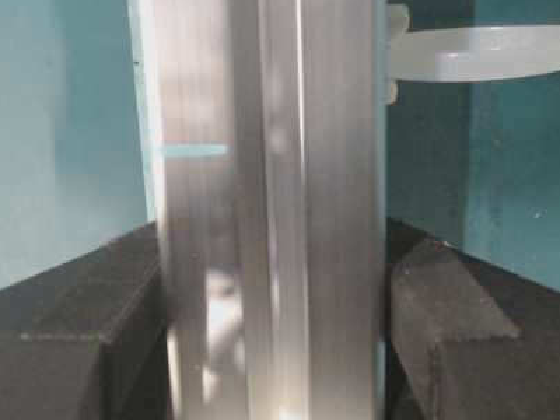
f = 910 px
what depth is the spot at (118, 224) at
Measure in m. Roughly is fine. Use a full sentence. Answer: The range from the camera to the spot at (118, 224) is 0.18 meters.
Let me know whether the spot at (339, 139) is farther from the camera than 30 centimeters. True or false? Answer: false
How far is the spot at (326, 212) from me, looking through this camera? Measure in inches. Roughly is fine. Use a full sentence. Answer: From the viewpoint of this photo, the spot at (326, 212) is 4 inches away.
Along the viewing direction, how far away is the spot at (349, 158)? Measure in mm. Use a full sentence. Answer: The spot at (349, 158) has a depth from the camera of 108 millimeters.
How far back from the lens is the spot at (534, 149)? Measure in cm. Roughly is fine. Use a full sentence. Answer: The camera sees the spot at (534, 149) at a depth of 17 centimeters.
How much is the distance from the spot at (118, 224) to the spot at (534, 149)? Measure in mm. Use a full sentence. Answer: Between the spot at (118, 224) and the spot at (534, 149), the distance is 80 millimeters.
